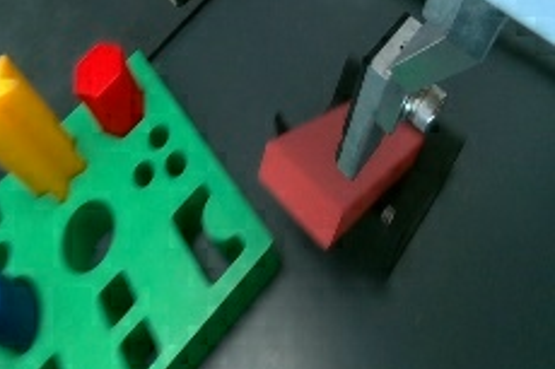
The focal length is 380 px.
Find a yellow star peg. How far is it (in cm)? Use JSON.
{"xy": [3, 114], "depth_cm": 29.1}
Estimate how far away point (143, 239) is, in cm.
32.5
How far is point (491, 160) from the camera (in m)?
0.34
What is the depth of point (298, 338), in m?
0.32
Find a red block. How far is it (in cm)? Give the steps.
Pixel: (104, 83)
Edges: (83, 102), (131, 80)
Apparent size = sqrt((131 - 83)^2 + (102 - 80)^2) = 53 px
Physical size: about 4.6 cm
Distance from the camera = focal length * physical size / apparent size = 380 * 4.6 / 53 = 33.0 cm
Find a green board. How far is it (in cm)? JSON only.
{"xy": [153, 254], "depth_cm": 31.8}
